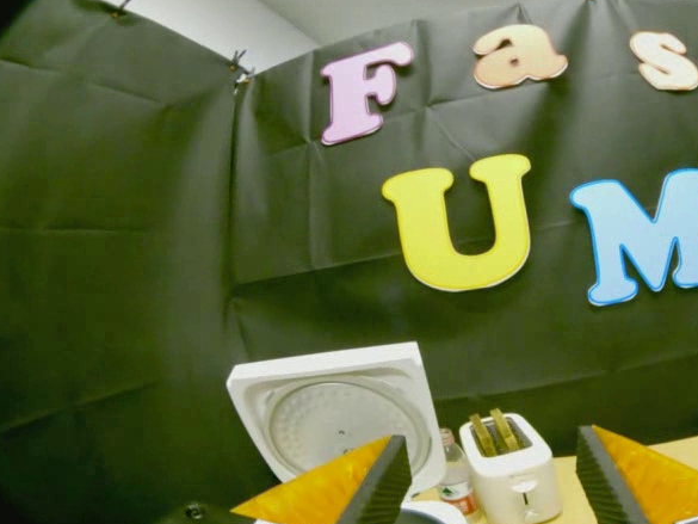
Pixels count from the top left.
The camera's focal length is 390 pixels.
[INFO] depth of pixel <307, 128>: 1111 millimetres
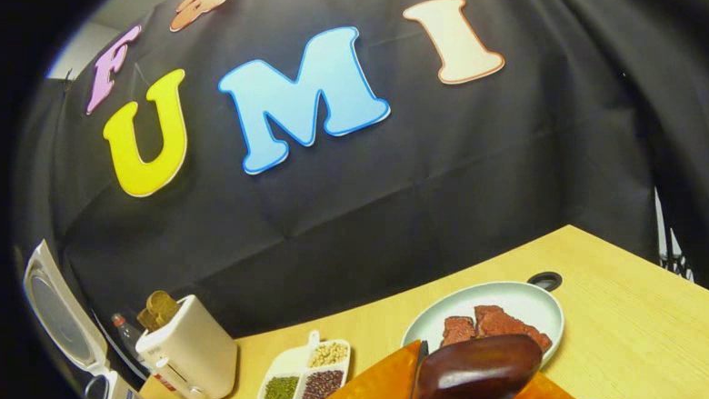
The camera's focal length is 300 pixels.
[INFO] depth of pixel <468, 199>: 562 millimetres
